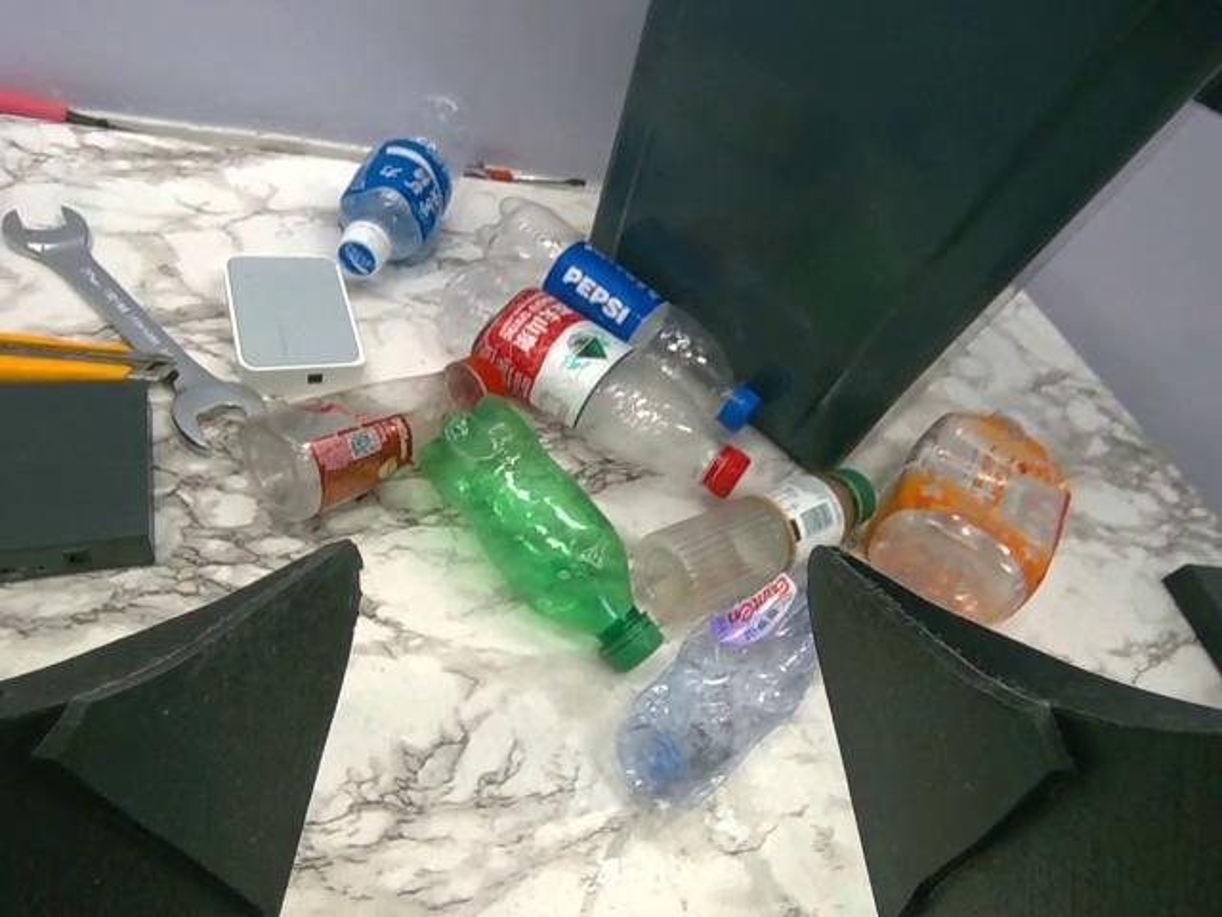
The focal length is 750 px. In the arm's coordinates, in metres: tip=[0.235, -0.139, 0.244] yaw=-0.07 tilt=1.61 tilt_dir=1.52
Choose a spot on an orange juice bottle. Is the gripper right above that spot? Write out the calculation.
Orange juice bottle: at (965, 533)
Going straight down, the gripper lands at: (426, 868)
Error right in the picture ≈ 0.280 m
Error up in the picture ≈ 0.190 m
Picture right, in the arm's axes = (cos(yaw), sin(yaw)) = (cos(-0.07), sin(-0.07)) = (0.998, -0.070)
Picture up, in the arm's axes = (-sin(yaw), cos(yaw)) = (0.070, 0.998)
Move = error right × picture right + error up × picture up = 0.280 × (0.998, -0.070) + 0.190 × (0.070, 0.998) = (0.293, 0.170) m
New position = tip + move = (0.235, -0.139) + (0.293, 0.170) = (0.528, 0.031) m
Length of the move = √(0.293² + 0.170²) = 0.339 m
Lined up (within 0.02 m)? 0.339 ≥ 0.02, so no
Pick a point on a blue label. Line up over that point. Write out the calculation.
Blue label: at (587, 281)
Going straight down, the gripper lands at: (426, 868)
Error right in the picture ≈ 0.039 m
Error up in the picture ≈ 0.355 m
Picture right, in the arm's axes = (cos(yaw), sin(yaw)) = (cos(-0.07), sin(-0.07)) = (0.998, -0.070)
Picture up, in the arm's axes = (-sin(yaw), cos(yaw)) = (0.070, 0.998)
Move = error right × picture right + error up × picture up = 0.039 × (0.998, -0.070) + 0.355 × (0.070, 0.998) = (0.064, 0.352) m
New position = tip + move = (0.235, -0.139) + (0.064, 0.352) = (0.299, 0.213) m
Length of the move = √(0.064² + 0.352²) = 0.358 m
Lined up before the move (within 0.02 m)? 0.358 ≥ 0.02, so no
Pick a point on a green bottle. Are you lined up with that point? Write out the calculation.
Green bottle: at (541, 530)
Going straight down, the gripper lands at: (426, 868)
Error right in the picture ≈ 0.025 m
Error up in the picture ≈ 0.143 m
Picture right, in the arm's axes = (cos(yaw), sin(yaw)) = (cos(-0.07), sin(-0.07)) = (0.998, -0.070)
Picture up, in the arm's axes = (-sin(yaw), cos(yaw)) = (0.070, 0.998)
Move = error right × picture right + error up × picture up = 0.025 × (0.998, -0.070) + 0.143 × (0.070, 0.998) = (0.035, 0.141) m
New position = tip + move = (0.235, -0.139) + (0.035, 0.141) = (0.270, 0.002) m
Length of the move = √(0.035² + 0.141²) = 0.145 m
Lined up (within 0.02 m)? 0.145 ≥ 0.02, so no
